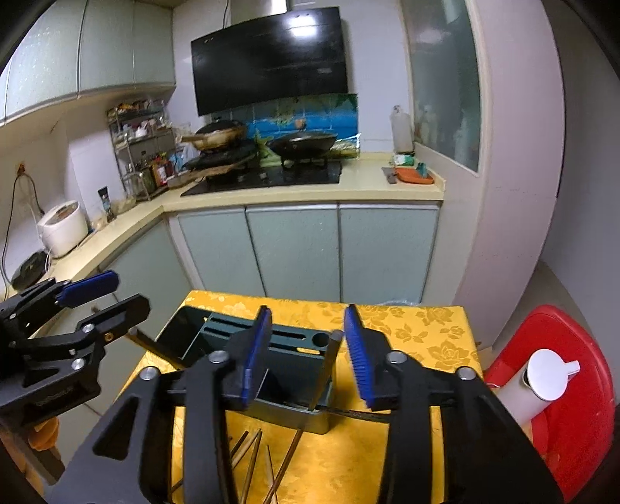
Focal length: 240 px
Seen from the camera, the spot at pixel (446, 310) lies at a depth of 0.436 m.
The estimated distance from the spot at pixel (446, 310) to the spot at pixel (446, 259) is 0.379 m.
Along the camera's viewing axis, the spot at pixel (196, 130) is 1.278 m out.
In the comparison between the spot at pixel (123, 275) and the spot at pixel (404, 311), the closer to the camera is the spot at pixel (404, 311).
